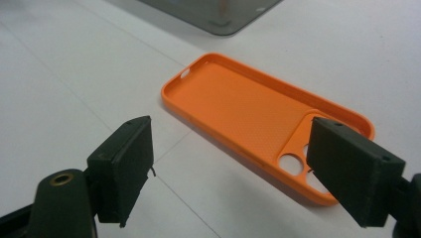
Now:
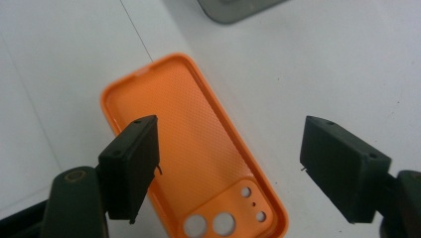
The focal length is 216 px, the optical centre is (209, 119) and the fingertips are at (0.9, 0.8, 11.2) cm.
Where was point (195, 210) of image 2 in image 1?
[281, 152]
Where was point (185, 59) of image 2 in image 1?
[216, 56]
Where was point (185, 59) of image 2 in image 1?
[216, 55]
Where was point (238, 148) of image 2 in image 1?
[291, 96]
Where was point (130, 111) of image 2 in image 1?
[190, 100]
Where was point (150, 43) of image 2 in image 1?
[177, 57]
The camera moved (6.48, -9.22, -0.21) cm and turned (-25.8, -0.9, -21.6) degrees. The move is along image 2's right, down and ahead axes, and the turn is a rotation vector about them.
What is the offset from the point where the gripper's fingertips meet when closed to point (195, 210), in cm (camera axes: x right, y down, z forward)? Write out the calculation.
Same point in image 1: (281, 152)
Lens distortion: small
Corrected for the turn = (281, 152) rotated by (25.8, 0.9, 21.6) degrees = (286, 81)
Parallax in y = 81 - 210 = -129 px
Pixels from centre = 81 - 119 = -38 px
Depth = (focal length × move down - pixels from centre × move ahead) / parallax = (216 × (-9.22) - (-38) × (-0.21)) / (-129) = (-1991.52 - 7.98) / (-129) = -1999.5 / (-129) = 15.5 cm
Right of the camera = (x - centre x) × depth / focal length = (195 - 209) × 15.5 / 216 = -1.0 cm
Down from the camera = (y - centre y) × depth / focal length = (210 - 119) × 15.5 / 216 = 6.5 cm
Offset = (right, down, depth) - fingertips = (-1.0, 6.5, 15.5) - (0.9, 0.8, 11.2) = (-1.9, 5.7, 4.3) cm
Between the fingers? no
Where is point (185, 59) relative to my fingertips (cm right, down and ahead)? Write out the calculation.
Same point in image 1: (216, 56)
Lens distortion: small
Corrected for the turn = (216, 56) rotated by (25.8, 0.9, 21.6) degrees = (273, -62)
Parallax in y = -62 - 59 = -121 px
Pixels from centre = -62 - 119 = -181 px
Depth = (focal length × move down - pixels from centre × move ahead) / parallax = (216 × (-9.22) - (-181) × (-0.21)) / (-121) = (-1991.52 - 38.01) / (-121) = -2029.53 / (-121) = 16.8 cm
Right of the camera = (x - centre x) × depth / focal length = (185 - 209) × 16.8 / 216 = -1.9 cm
Down from the camera = (y - centre y) × depth / focal length = (59 - 119) × 16.8 / 216 = -4.7 cm
Offset = (right, down, depth) - fingertips = (-1.9, -4.7, 16.8) - (0.9, 0.8, 11.2) = (-2.8, -5.5, 5.6) cm
Between the fingers? no
